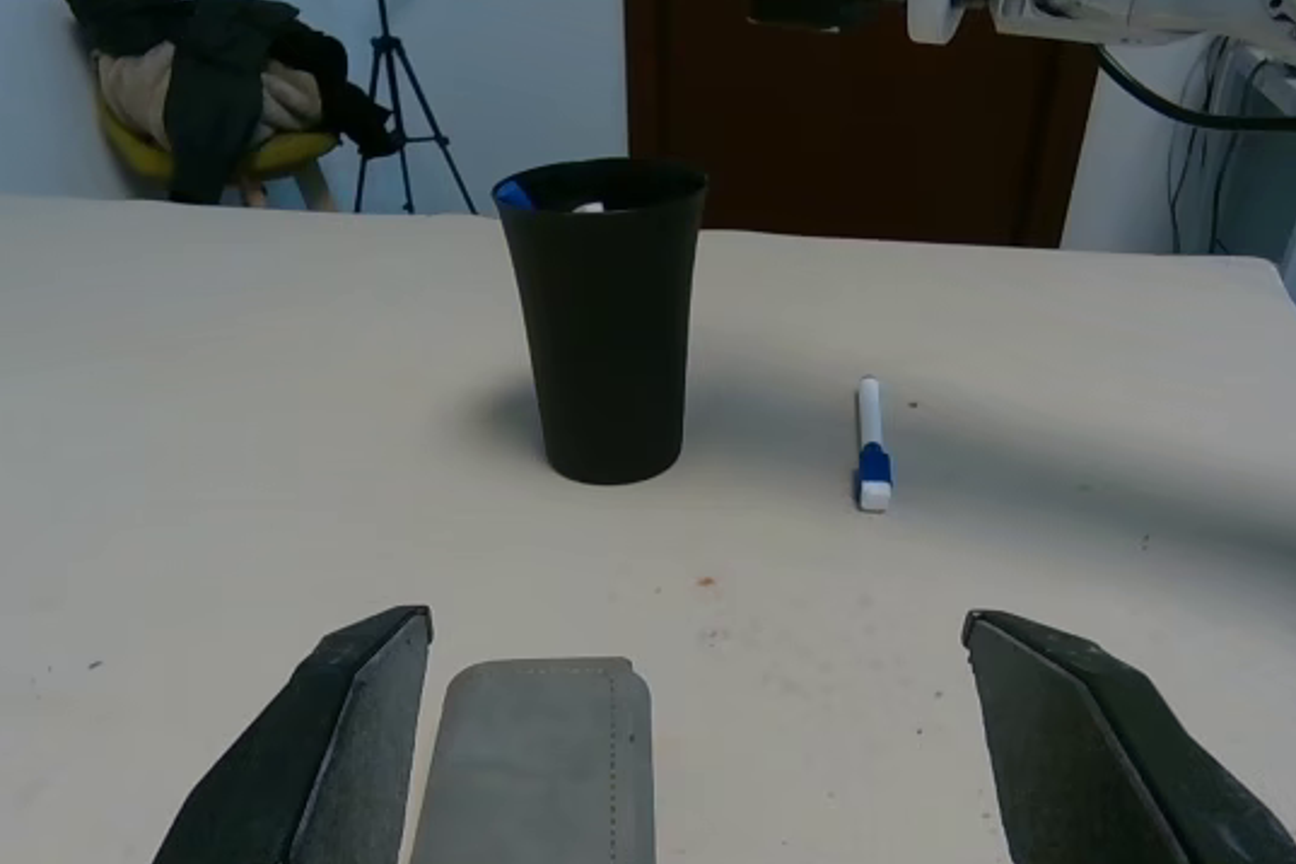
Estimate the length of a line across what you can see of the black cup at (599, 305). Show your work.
Physical size ~ 13.2 cm
Edge pixels: (599, 160), (599, 483)
Size in the image = 483 - 160 = 323 px
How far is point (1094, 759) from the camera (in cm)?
8.9
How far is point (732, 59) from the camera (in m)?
1.799
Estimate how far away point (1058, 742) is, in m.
0.096
